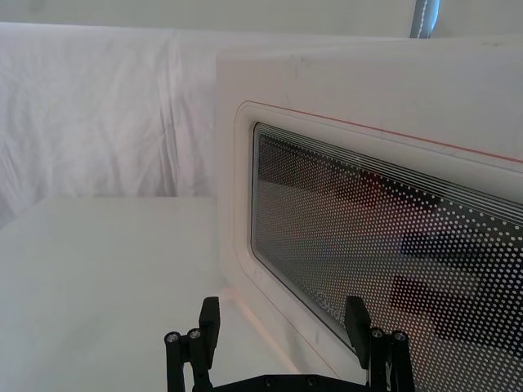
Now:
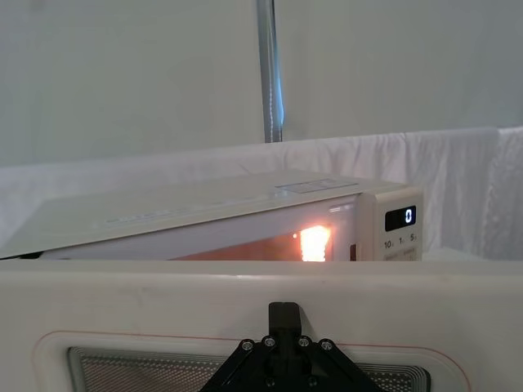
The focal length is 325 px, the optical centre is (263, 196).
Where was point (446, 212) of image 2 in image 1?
out of view
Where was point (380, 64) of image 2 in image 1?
out of view
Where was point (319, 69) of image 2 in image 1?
out of view
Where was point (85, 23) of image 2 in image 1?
out of view
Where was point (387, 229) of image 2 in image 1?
out of view
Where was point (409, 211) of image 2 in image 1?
out of view
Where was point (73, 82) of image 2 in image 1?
out of view
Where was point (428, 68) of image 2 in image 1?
out of view
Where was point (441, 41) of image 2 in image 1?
out of view
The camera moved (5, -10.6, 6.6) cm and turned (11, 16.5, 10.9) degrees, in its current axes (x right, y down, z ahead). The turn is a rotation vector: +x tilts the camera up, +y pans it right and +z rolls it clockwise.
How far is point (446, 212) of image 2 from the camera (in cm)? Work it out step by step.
In image 1: out of view, so can't triangulate
Estimated depth ~ 94.2 cm
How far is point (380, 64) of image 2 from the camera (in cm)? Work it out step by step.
In image 1: out of view, so can't triangulate
Estimated depth ~ 105.8 cm
